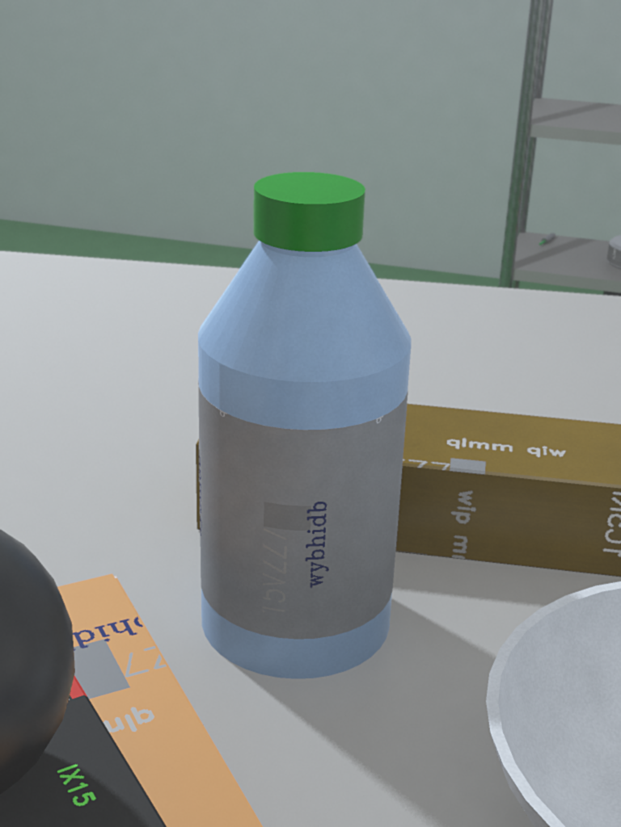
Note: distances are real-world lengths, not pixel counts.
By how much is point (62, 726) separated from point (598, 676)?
0.163 metres

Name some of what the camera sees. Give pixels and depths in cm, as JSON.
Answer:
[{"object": "bottle", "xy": [301, 439], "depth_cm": 32.0}]

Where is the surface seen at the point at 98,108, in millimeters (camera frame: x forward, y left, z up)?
(3147, 563, 809)

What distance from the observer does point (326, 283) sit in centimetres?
31.5

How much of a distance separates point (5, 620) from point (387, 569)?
175 mm

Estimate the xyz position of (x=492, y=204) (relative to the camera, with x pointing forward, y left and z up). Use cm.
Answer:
(299.1, -45.7, 52.6)

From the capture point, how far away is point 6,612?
0.203 metres

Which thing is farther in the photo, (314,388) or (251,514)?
(251,514)

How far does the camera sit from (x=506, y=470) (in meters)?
0.401

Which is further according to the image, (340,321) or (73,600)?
(73,600)

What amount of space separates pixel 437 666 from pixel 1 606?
192mm

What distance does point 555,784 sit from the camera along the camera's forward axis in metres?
0.308

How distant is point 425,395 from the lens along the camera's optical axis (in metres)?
0.533

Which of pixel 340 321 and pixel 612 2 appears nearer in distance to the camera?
pixel 340 321

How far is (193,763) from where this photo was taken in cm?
28.2

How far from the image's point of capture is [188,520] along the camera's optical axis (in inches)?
17.10

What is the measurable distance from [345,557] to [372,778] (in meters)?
0.061

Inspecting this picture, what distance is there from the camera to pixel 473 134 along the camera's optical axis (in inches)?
115.19
